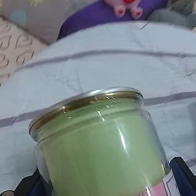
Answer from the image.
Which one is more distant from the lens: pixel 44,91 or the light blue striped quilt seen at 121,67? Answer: The light blue striped quilt seen at 121,67
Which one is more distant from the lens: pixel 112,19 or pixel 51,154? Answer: Pixel 112,19
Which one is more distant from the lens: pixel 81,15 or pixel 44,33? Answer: Pixel 44,33
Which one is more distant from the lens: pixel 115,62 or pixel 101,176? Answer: Pixel 115,62
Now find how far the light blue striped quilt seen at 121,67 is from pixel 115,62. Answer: 9 millimetres
